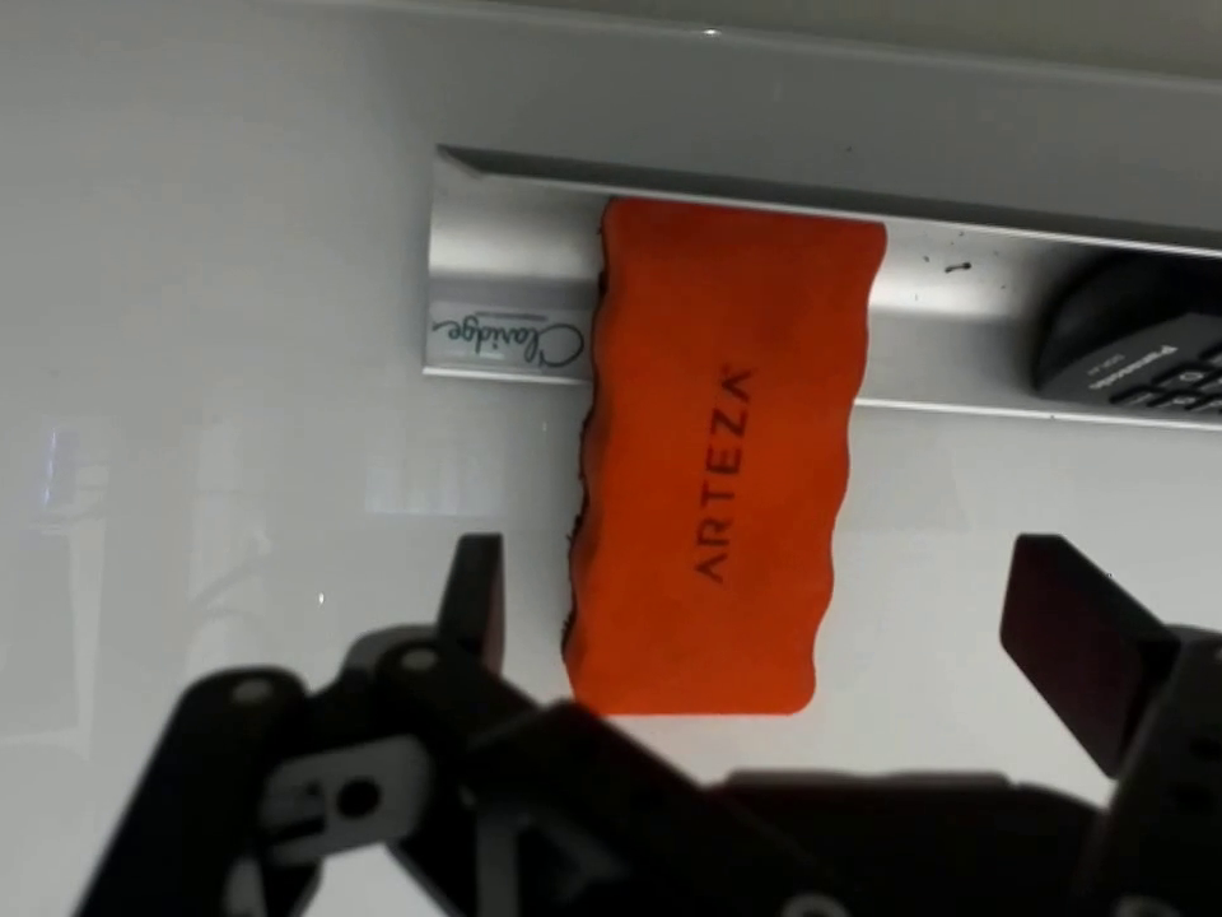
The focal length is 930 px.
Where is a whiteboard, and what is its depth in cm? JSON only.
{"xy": [10, 256], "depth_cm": 21.6}
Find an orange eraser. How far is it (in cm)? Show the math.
Position in the image: (716, 460)
Endpoints: (697, 714), (745, 210)
Size in the image = √((745 − 697)² + (714 − 210)²) = 506 px
Physical size ≈ 10.6 cm
Distance from the camera = focal length × physical size ÷ size in the image = 930 × 10.6 ÷ 506 = 19.5 cm
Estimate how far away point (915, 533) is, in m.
0.254
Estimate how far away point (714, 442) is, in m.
0.188
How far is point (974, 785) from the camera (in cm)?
9.6
